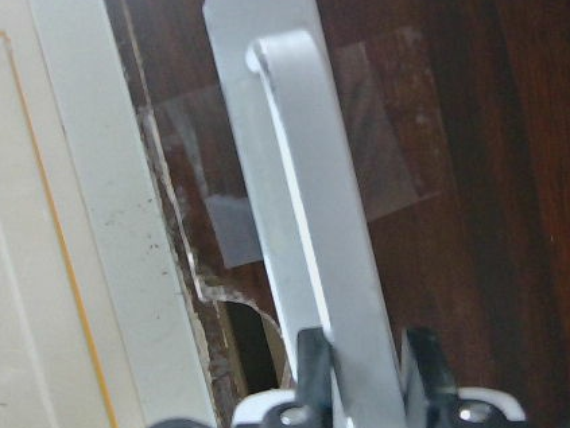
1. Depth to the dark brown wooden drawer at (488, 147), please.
about 0.261 m
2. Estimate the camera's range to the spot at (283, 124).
about 0.141 m
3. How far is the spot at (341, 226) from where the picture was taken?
about 0.142 m
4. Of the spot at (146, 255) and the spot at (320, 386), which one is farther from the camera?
the spot at (146, 255)
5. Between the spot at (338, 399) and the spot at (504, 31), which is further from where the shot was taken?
the spot at (504, 31)
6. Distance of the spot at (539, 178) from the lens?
about 0.264 m
